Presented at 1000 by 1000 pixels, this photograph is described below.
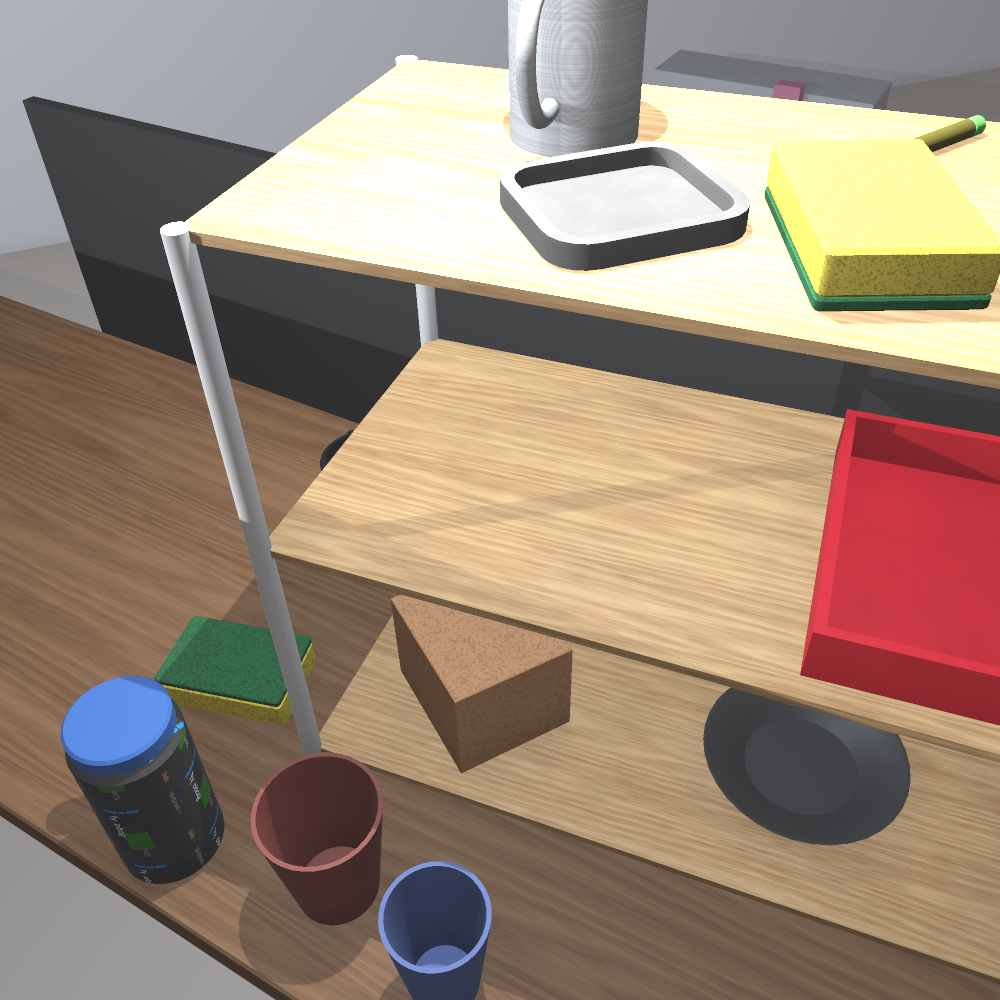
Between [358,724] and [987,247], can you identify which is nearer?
[987,247]

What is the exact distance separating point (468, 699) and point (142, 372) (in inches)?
27.13

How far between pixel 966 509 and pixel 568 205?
33.8 cm

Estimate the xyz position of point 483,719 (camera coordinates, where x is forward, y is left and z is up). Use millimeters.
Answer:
(702, 12, -159)

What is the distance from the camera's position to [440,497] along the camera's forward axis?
64.1cm

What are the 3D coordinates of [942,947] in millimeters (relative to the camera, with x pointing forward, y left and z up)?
(629, -287, -290)

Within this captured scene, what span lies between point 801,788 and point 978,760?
141 mm

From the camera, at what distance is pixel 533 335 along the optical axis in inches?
47.03

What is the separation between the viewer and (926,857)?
67.5 cm

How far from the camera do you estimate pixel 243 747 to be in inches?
29.98

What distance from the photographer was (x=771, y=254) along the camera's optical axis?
43.3cm

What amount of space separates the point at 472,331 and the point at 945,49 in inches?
144.16

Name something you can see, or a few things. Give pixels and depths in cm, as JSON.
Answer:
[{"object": "jar", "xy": [143, 778], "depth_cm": 59.5}, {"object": "cup", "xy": [323, 830], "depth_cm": 68.0}]

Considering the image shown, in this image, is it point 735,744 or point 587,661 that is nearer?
point 735,744

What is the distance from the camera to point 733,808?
0.71 m

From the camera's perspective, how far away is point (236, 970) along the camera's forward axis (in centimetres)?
65.4

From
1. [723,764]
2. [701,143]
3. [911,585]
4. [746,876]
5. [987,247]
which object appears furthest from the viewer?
[723,764]

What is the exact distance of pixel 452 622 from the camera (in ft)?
2.38
